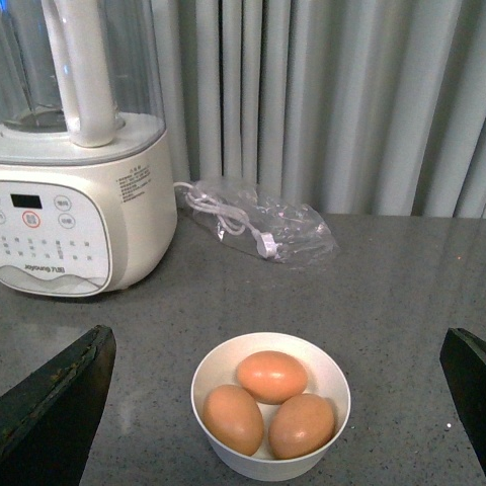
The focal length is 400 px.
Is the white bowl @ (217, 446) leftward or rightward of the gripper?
left
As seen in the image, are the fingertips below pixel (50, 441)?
no
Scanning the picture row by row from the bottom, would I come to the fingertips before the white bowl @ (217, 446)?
no
